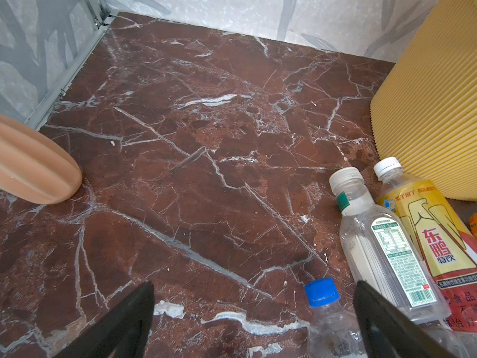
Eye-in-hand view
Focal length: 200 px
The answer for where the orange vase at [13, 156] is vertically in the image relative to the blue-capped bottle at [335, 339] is up.
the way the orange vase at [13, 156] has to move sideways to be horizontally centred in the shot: right.
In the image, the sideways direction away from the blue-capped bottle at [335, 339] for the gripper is left.
